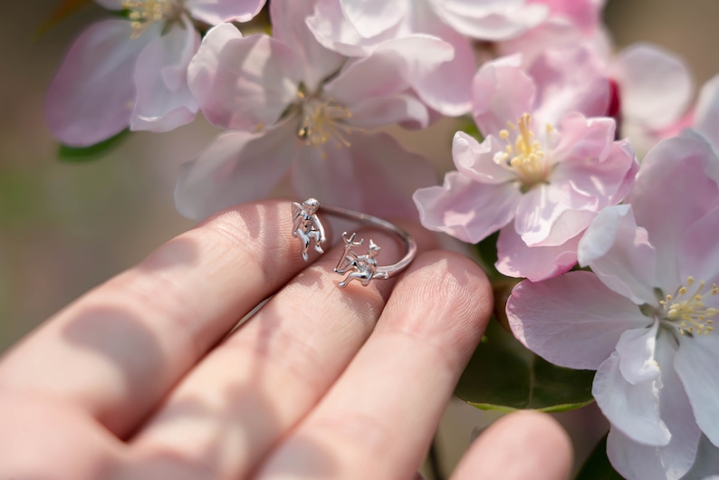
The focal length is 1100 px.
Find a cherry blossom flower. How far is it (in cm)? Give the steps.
Position in the image: (533, 163)
Opposite edges: (497, 268), (582, 49)
Size in the image = sqrt((582 - 497)^2 + (268 - 49)^2) = 235 px
Actual size: about 3.8 cm
Distance from the camera = focal length * actual size / size in the image = 1100 * 3.8 / 235 = 17.8 cm
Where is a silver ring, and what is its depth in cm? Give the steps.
Position in the image: (349, 257)
Opposite edges: (292, 216), (406, 267)
Size in the image = sqrt((406 - 292)^2 + (267 - 216)^2) = 125 px
Actual size: about 2.1 cm
Distance from the camera = focal length * actual size / size in the image = 1100 * 2.1 / 125 = 18.5 cm
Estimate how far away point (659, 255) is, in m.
0.17
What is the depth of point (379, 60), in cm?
17.6
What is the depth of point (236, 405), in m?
0.17
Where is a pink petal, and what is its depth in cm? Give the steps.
Position in the image: (364, 175)
Opposite edges: (293, 169), (435, 180)
Size in the image = sqrt((435 - 293)^2 + (180 - 169)^2) = 142 px
Actual size: about 2.5 cm
Distance from the camera = focal length * actual size / size in the image = 1100 * 2.5 / 142 = 19.4 cm
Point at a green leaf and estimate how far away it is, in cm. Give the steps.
Position in the image: (520, 379)
Opposite edges: (467, 366), (590, 395)
Size in the image = sqrt((590 - 467)^2 + (395 - 366)^2) = 126 px
Actual size: about 2.0 cm
Distance from the camera = focal length * actual size / size in the image = 1100 * 2.0 / 126 = 17.5 cm
